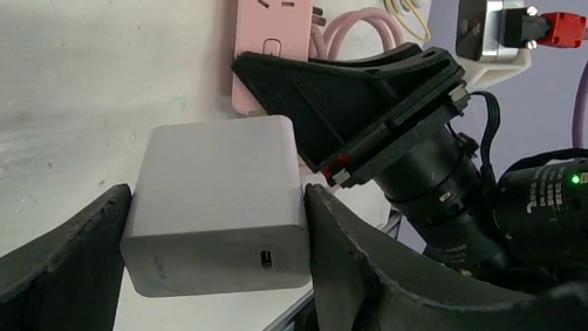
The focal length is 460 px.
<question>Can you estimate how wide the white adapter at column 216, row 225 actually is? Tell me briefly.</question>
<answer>4.9 centimeters wide.</answer>
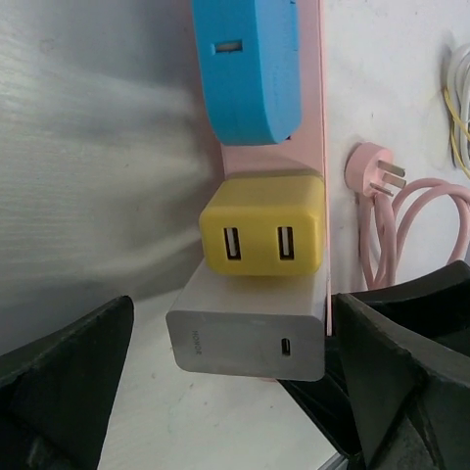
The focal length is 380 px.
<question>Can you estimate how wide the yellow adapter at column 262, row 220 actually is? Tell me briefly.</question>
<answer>4.0 centimeters wide.</answer>
